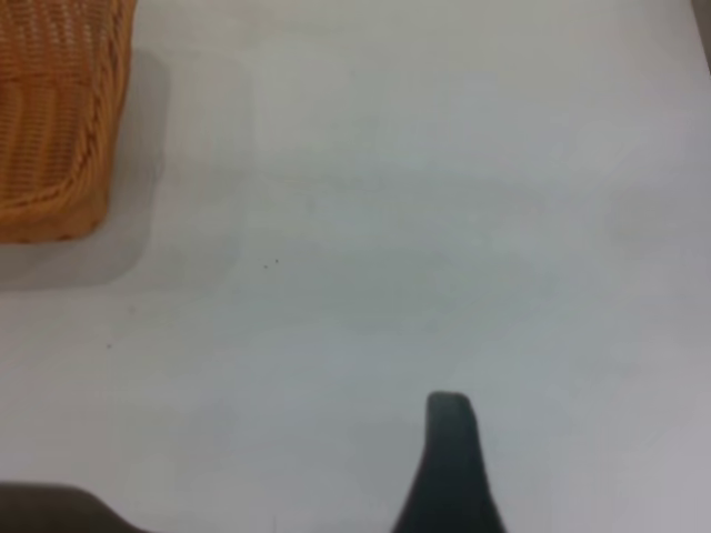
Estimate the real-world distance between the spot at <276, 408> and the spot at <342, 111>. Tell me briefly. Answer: Roughly 23.6 centimetres in a straight line.
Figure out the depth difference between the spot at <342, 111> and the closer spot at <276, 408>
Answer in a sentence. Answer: The spot at <342, 111> is 10.0 centimetres farther back.
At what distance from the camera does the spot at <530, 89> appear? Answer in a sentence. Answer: It's roughly 53.9 centimetres from the lens.
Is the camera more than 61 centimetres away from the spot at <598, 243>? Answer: no
